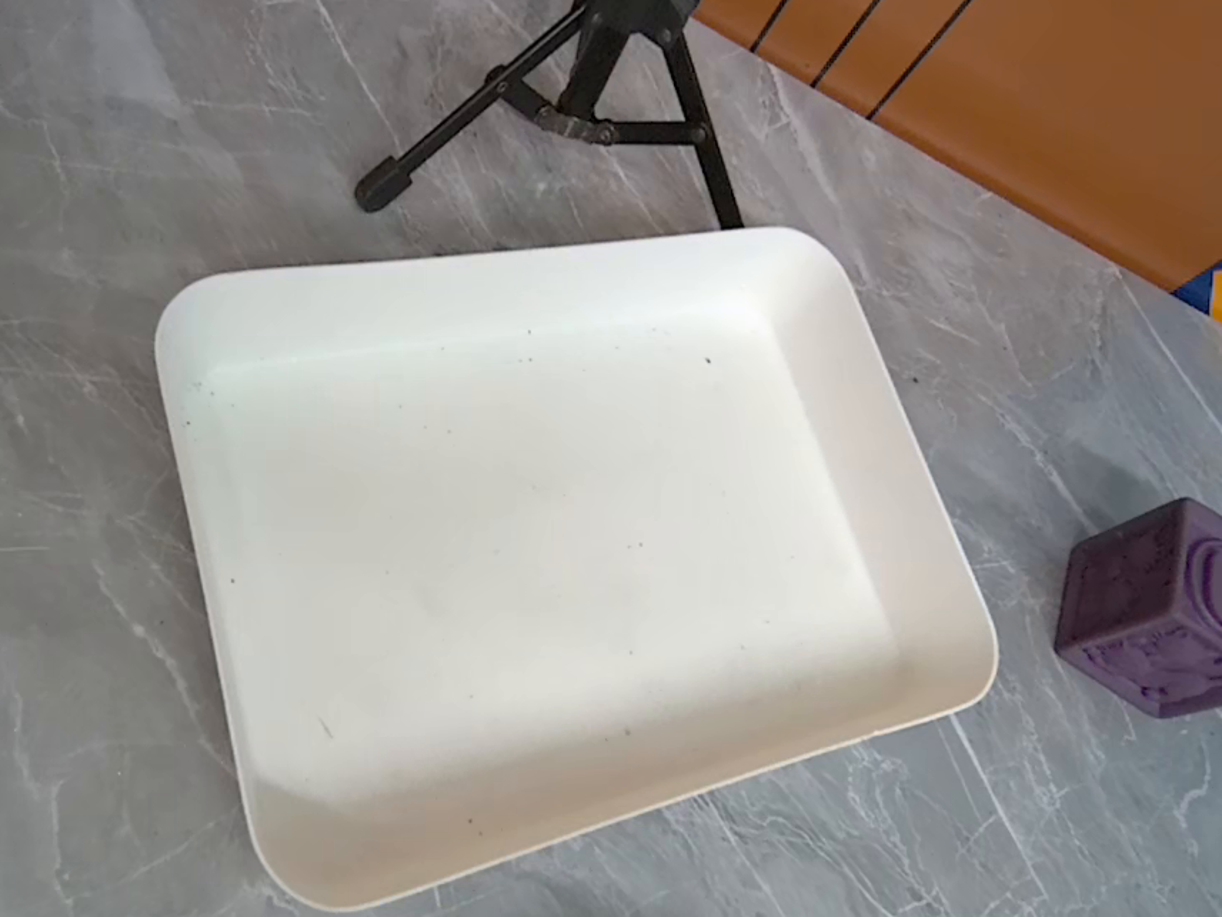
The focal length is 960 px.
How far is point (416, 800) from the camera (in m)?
0.311
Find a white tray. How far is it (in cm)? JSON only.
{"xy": [578, 556], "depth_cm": 35.7}
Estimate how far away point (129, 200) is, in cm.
35.5
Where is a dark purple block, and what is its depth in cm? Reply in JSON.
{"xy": [1178, 597], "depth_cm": 36.7}
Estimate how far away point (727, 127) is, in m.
0.458
